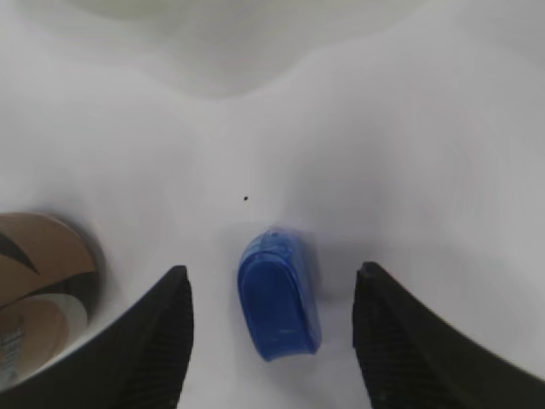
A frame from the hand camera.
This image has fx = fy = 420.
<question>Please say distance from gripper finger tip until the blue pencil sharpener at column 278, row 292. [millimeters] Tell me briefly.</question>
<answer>6 mm from the fingertips.</answer>
